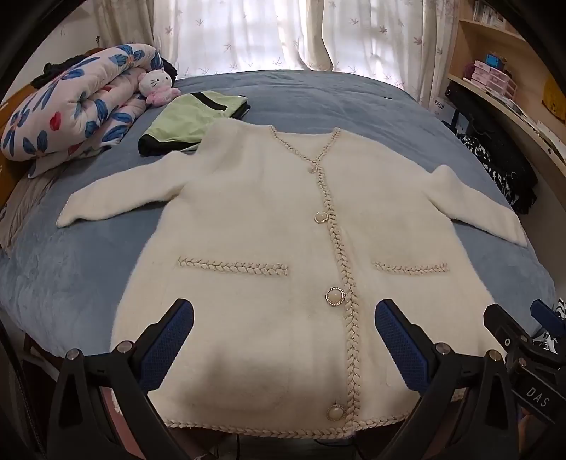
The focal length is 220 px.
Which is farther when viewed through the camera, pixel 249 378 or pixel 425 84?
pixel 425 84

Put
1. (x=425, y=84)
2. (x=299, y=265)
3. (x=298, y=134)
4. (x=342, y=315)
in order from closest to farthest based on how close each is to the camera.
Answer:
(x=342, y=315) < (x=299, y=265) < (x=298, y=134) < (x=425, y=84)

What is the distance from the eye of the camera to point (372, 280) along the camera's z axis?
0.26 meters

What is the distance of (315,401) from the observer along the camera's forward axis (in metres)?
0.17

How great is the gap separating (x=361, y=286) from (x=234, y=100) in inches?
24.96

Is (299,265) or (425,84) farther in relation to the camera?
(425,84)

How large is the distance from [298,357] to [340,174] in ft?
1.09

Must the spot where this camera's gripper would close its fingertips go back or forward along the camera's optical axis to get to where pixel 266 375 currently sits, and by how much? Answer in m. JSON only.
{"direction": "forward", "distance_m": 0.056}

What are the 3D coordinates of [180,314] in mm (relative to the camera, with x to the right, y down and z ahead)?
(-48, 35, 91)

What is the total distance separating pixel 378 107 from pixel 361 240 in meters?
0.70

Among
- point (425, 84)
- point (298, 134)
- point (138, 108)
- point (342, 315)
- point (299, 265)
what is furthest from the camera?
point (425, 84)

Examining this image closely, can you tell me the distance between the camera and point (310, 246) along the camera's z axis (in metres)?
0.29

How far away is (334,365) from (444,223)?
330 mm

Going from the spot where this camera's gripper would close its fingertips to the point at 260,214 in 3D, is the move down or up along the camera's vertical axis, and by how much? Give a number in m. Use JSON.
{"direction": "up", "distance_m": 0.072}

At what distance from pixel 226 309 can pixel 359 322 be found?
0.15 m

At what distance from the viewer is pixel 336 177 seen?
392 mm

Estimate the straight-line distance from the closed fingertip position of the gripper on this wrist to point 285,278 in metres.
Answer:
0.13

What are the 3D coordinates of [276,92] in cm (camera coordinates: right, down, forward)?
(-2.2, -57.4, 70.8)

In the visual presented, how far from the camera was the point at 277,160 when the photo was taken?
0.42 m

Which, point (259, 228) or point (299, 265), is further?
point (259, 228)

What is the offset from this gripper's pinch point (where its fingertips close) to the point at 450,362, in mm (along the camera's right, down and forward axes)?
(60, 8, -80)

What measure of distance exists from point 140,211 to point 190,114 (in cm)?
37.0

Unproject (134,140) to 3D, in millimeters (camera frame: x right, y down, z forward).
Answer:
(-489, -331, 547)

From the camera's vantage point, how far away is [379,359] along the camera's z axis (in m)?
0.19

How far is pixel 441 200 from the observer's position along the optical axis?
1.170 ft

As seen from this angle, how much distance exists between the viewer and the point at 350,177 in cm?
39.6

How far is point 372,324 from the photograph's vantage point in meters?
0.21
